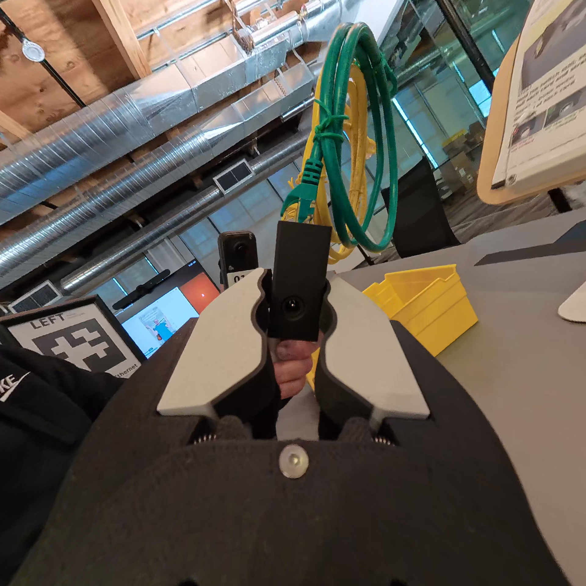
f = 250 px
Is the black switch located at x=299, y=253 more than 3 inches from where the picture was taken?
yes
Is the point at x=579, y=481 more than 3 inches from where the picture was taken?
yes
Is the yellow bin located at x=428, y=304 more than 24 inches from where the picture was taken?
no
